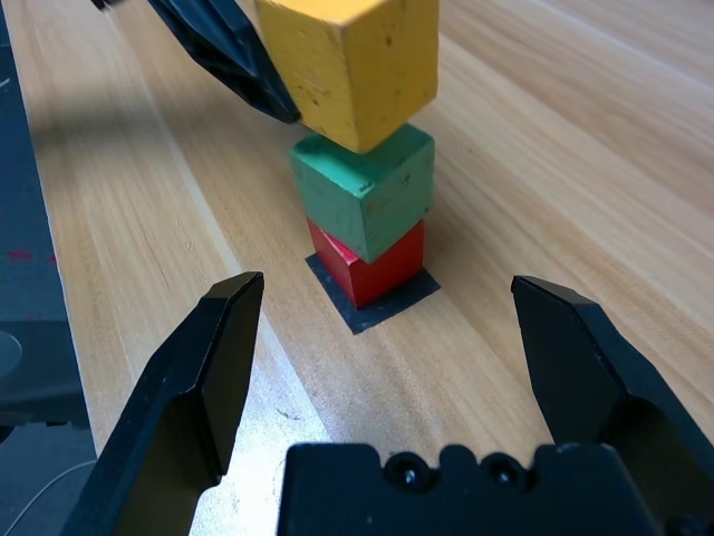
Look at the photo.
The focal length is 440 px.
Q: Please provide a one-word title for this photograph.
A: Stacking
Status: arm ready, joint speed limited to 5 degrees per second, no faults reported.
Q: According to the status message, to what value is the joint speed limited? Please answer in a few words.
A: 5 degrees per second
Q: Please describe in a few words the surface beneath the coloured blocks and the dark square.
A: A light wood-grain tabletop
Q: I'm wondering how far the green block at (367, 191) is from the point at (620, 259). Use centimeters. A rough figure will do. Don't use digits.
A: Fourteen centimetres.
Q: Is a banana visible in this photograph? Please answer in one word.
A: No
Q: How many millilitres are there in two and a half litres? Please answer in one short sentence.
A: There are 2,500 millilitres in two and a half litres.
